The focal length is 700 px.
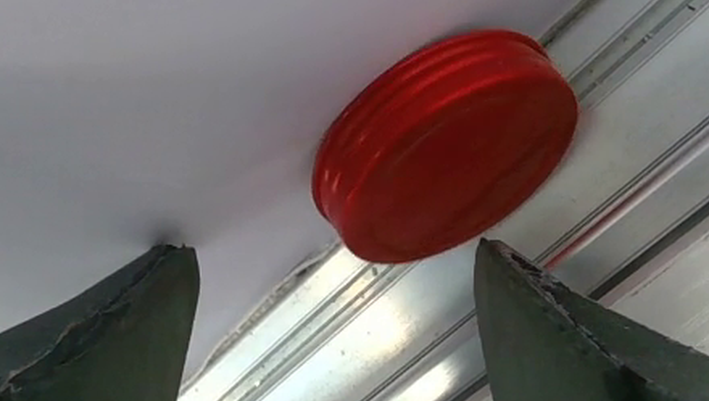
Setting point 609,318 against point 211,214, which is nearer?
point 609,318

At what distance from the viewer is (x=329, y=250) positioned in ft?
0.556

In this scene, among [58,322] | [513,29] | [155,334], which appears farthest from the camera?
[513,29]

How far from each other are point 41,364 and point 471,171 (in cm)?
9.0

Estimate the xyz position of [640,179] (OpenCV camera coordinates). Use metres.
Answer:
(0.058, -0.004, 0.143)

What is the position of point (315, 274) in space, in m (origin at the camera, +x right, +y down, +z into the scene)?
(-0.010, 0.018, 0.172)

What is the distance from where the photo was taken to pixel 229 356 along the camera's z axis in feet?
0.602

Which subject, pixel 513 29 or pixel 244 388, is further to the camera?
pixel 244 388

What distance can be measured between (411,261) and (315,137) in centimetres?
3.9

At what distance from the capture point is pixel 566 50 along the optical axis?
0.497 feet

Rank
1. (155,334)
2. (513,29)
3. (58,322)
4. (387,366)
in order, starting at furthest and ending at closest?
1. (387,366)
2. (513,29)
3. (155,334)
4. (58,322)

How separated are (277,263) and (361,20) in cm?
6.9

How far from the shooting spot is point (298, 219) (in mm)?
162

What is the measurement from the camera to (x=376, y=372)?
0.168 m

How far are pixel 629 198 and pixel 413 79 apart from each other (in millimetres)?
50

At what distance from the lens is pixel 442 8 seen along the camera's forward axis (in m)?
0.130

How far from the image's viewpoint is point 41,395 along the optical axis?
75mm

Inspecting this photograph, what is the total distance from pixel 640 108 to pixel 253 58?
80mm

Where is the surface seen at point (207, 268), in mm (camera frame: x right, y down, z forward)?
(-34, 15, 162)

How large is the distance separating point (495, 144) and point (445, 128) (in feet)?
0.044

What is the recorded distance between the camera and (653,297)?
0.133m

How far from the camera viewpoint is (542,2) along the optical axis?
0.467ft

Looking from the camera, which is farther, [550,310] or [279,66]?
[279,66]
